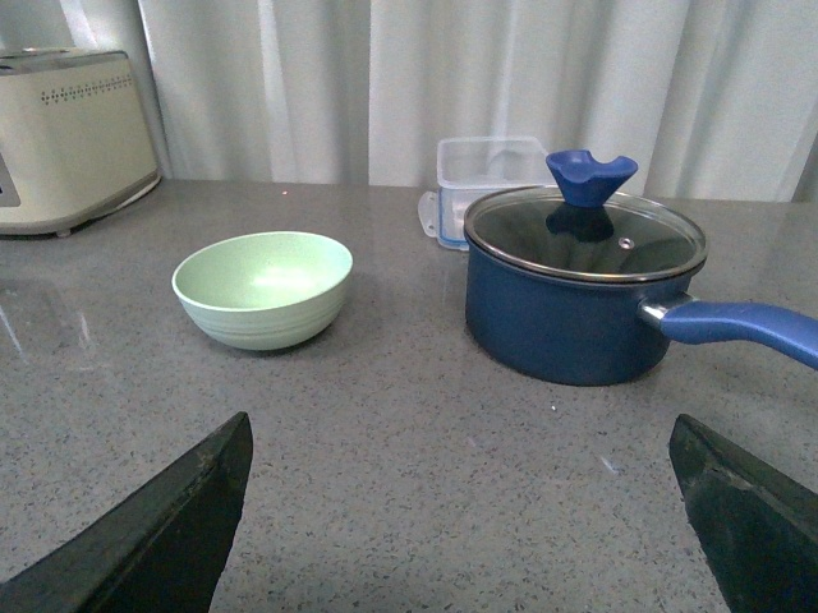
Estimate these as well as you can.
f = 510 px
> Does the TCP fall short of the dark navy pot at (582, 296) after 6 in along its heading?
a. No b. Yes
b. Yes
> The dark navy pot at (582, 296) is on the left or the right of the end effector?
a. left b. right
b. right
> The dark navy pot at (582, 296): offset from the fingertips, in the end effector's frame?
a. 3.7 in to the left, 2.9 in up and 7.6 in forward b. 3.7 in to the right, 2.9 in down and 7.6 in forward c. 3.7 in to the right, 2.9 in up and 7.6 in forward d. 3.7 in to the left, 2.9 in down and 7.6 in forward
b. 3.7 in to the right, 2.9 in down and 7.6 in forward
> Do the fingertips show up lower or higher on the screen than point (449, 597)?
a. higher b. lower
a. higher
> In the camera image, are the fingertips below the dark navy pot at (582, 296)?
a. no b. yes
b. yes
